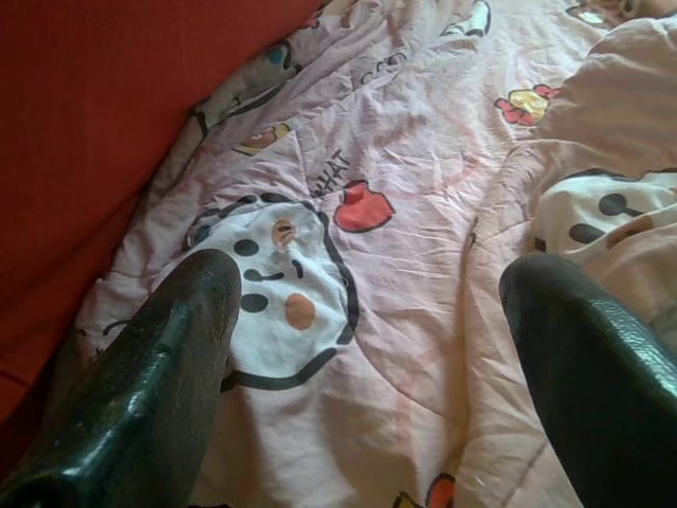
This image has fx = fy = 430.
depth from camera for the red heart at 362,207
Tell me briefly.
From the viewpoint of this photo, the red heart at 362,207 is 41.4 cm away.
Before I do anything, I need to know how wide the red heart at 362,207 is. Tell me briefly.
The estimated width of the red heart at 362,207 is 4.6 cm.
